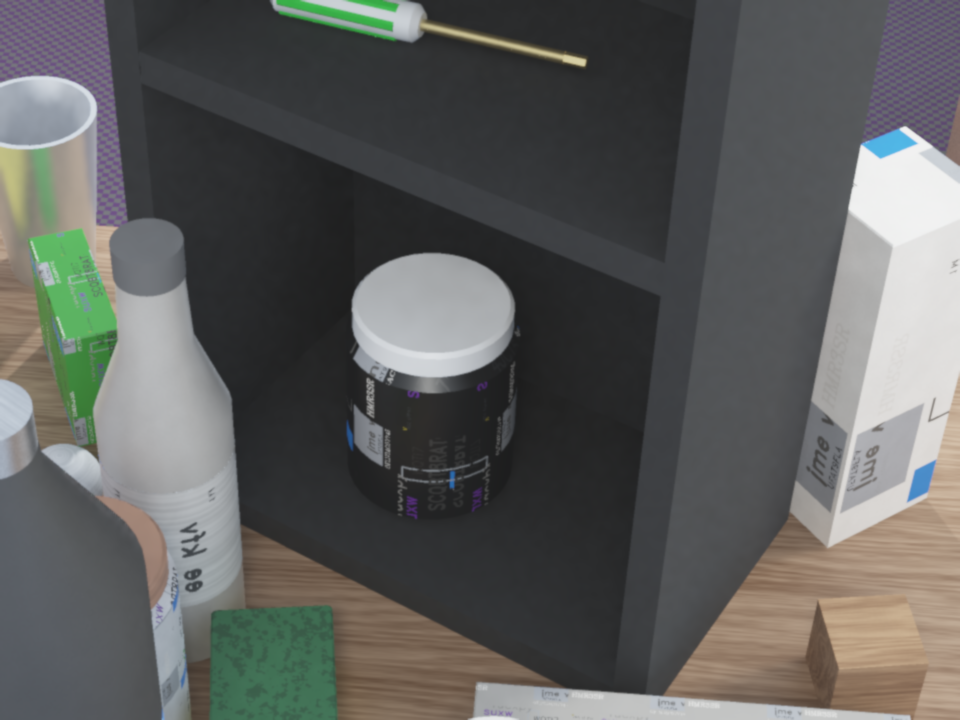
straight-line distance the cube at pixel column 866, row 655 to the bottle at pixel column 171, row 427	33 centimeters
measured depth of the cup at pixel column 48, row 171	108 centimeters
3D distance between the spot at column 849, row 353 and the box at pixel column 73, row 323	39 centimeters
the cup at pixel column 48, row 171 to the spot at column 193, row 630 straight line	29 centimeters
lens-to-cube at pixel column 866, row 655 distance	91 centimeters
